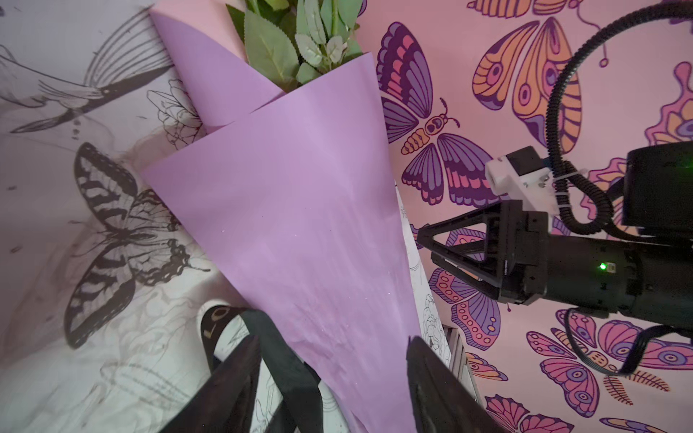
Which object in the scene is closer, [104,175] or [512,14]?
[104,175]

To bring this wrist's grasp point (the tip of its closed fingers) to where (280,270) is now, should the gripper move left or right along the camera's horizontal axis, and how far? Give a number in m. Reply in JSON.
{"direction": "left", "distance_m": 0.040}

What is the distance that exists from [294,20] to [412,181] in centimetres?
33.0

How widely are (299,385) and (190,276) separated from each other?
0.376 ft

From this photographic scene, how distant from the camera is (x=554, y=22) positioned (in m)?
0.303

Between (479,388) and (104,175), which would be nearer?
(104,175)

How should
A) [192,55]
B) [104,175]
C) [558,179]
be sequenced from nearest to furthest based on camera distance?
1. [104,175]
2. [192,55]
3. [558,179]

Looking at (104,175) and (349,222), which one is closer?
(104,175)

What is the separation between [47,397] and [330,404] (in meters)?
0.197

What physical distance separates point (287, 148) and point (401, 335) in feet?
0.779

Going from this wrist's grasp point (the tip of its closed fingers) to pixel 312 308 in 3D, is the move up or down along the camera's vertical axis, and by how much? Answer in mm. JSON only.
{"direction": "down", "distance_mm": 26}

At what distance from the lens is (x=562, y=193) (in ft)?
0.765

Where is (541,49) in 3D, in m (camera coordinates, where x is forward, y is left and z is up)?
(0.316, -0.273, 0.197)

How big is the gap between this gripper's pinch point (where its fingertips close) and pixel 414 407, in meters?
0.036

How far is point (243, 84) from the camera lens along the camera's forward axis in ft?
0.599

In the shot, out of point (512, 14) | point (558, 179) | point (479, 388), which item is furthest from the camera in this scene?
point (479, 388)

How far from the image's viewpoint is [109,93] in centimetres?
13.8

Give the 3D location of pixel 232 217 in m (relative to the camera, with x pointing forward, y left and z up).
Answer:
(0.166, 0.068, -0.004)

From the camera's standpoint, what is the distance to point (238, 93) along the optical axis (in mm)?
178

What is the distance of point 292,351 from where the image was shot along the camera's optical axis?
17.9 centimetres

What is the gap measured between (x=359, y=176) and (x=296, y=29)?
5.48 inches

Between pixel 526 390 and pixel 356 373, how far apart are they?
492 millimetres

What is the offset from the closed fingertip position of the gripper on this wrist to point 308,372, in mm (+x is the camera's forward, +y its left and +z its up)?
(96, 18, -67)

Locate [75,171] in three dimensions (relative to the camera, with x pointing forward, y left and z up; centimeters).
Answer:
(12.2, 12.8, 1.9)

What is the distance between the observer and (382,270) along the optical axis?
27.8 centimetres

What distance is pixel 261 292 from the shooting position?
6.81 inches

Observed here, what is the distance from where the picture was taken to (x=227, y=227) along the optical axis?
162 millimetres
